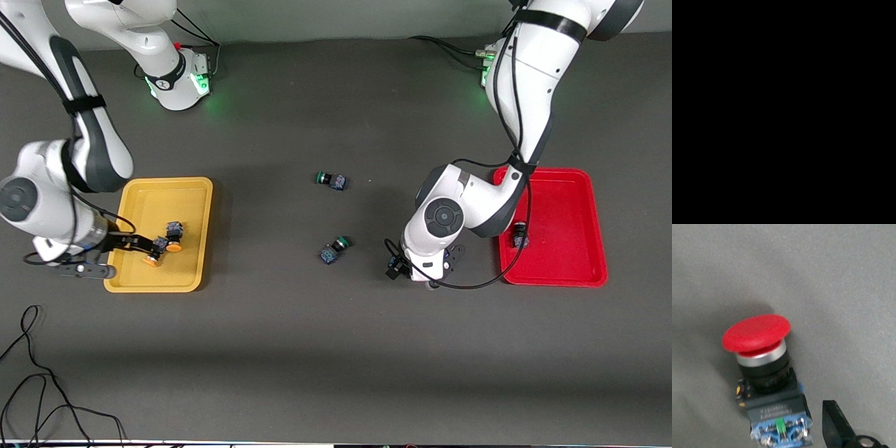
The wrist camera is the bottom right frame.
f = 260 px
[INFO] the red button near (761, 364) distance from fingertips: 4.7 cm
